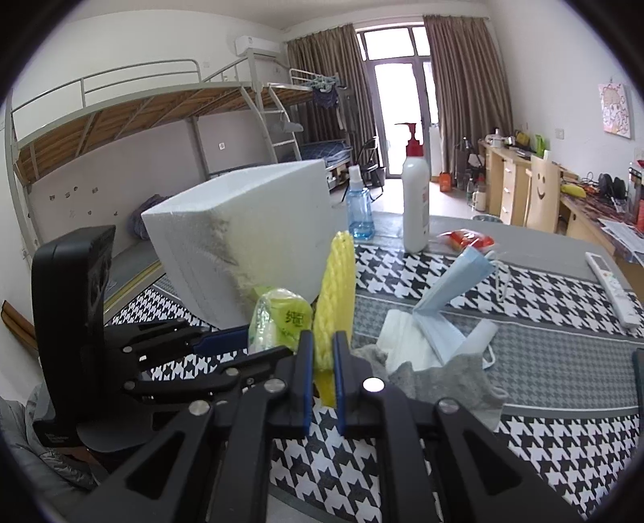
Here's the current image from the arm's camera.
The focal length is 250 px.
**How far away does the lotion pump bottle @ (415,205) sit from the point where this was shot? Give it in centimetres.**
32.8cm

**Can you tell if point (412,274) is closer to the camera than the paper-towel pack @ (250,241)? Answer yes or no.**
no

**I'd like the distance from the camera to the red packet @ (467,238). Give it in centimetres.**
33.7cm

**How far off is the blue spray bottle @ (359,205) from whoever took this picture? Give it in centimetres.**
40.9cm

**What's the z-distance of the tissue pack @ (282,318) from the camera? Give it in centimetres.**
18.1cm

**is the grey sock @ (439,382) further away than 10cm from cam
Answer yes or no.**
yes

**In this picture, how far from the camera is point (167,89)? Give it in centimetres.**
96.6cm

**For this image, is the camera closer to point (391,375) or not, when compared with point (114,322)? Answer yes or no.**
yes

